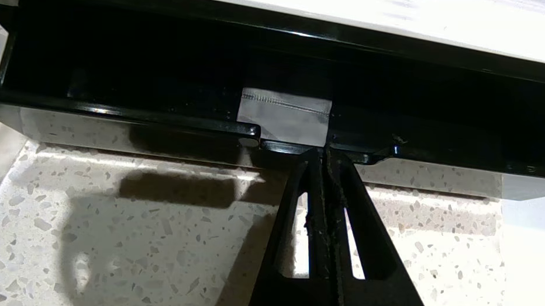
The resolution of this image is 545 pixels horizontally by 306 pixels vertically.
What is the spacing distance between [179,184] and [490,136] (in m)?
0.146

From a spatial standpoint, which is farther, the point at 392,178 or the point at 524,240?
the point at 524,240

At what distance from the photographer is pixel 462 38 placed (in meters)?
0.128

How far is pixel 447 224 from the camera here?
18.0 cm

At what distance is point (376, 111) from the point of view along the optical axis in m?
0.169

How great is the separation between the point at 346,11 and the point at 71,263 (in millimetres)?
141

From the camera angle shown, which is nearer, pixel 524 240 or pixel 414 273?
pixel 414 273

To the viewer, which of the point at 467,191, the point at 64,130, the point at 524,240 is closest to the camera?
the point at 64,130

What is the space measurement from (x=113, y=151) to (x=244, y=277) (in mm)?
79

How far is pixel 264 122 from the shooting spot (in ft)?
0.533

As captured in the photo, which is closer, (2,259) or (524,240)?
(2,259)

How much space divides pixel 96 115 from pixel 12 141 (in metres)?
0.072

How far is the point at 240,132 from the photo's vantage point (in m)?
0.121

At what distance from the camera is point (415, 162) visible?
12.9 cm

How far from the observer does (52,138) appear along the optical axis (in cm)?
14.6

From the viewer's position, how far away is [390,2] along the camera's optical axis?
12.8 centimetres

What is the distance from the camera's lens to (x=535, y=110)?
0.147m

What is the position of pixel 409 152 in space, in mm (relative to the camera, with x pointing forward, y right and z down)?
(126, 46, 0)

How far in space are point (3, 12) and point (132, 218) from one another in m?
0.084

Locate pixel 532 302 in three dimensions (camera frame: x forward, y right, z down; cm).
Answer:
(31.0, 22.7, 13.1)

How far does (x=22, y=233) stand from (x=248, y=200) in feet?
0.300

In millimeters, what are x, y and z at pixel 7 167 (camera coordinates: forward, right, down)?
(160, -109, 6)

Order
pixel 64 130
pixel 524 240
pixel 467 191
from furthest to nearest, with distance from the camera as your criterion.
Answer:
pixel 524 240, pixel 467 191, pixel 64 130
